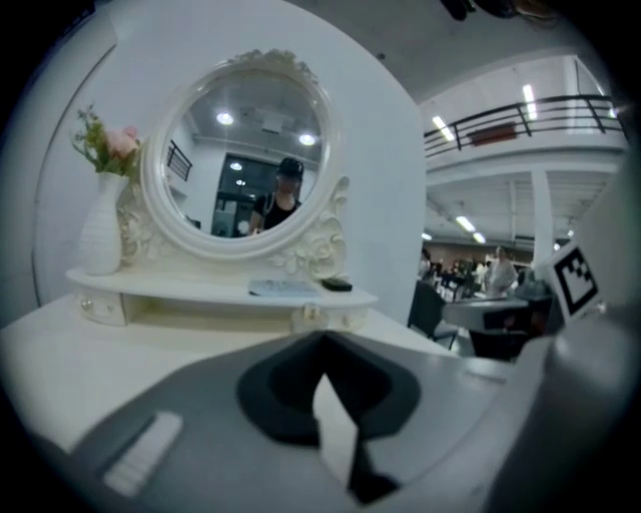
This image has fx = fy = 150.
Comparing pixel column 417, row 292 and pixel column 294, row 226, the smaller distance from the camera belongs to pixel column 294, row 226.
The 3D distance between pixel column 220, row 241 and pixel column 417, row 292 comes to 1.329 m.
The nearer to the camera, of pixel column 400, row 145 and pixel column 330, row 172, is pixel column 330, row 172.
